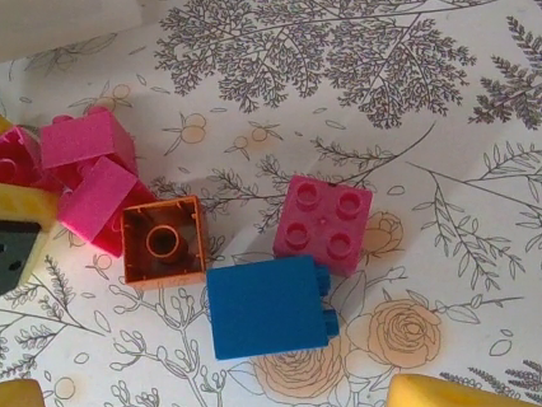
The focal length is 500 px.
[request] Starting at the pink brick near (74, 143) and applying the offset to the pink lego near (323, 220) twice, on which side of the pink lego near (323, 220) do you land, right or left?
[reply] right
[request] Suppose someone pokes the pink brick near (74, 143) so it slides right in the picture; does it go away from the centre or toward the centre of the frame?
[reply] toward the centre
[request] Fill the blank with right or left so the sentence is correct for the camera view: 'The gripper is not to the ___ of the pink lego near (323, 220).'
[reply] right
